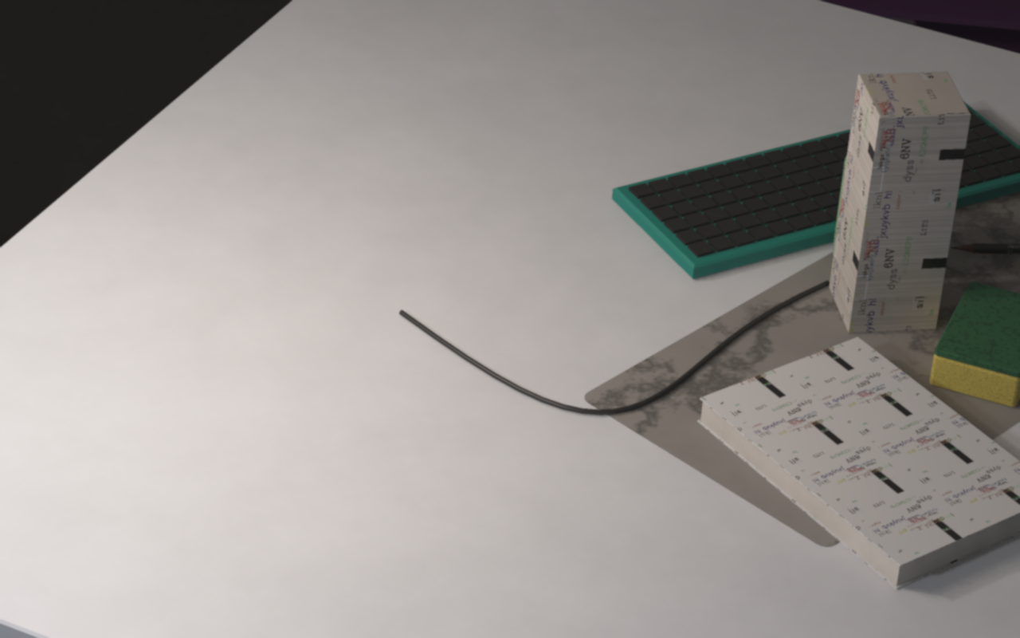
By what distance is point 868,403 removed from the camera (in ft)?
7.059

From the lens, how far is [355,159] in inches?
96.09

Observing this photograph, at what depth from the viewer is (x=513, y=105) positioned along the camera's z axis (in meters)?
2.526

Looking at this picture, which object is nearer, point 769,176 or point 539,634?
point 539,634

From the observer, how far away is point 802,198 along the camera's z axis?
2.394 meters

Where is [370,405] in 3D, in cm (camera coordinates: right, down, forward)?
(-10.4, 6.5, 215.6)

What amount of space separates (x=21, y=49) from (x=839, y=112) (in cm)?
212.3

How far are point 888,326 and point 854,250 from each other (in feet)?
0.240

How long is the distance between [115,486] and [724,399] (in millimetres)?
453

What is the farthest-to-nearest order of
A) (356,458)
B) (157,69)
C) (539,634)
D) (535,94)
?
1. (157,69)
2. (535,94)
3. (356,458)
4. (539,634)

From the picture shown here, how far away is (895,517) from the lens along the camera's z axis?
2.041 metres

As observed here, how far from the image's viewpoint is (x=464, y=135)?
97.70 inches

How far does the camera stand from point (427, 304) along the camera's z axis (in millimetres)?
2269

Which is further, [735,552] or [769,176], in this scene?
[769,176]

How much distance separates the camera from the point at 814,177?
2422 millimetres

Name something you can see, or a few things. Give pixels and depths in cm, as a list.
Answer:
- box (898, 201): 219.7 cm

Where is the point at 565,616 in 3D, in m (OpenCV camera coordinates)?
(0.038, 0.203, 1.969)

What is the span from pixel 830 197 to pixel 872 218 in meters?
0.194
